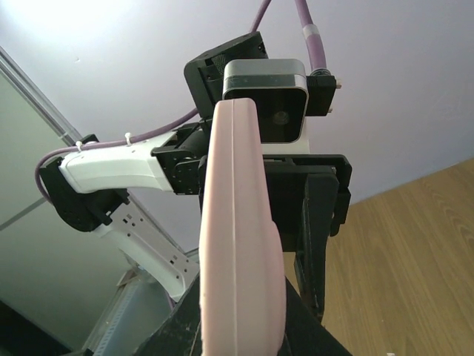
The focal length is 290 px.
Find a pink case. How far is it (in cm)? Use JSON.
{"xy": [242, 303], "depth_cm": 5.3}
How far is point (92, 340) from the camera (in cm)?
84.4
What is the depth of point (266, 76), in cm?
14.6
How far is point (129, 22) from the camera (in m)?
0.577
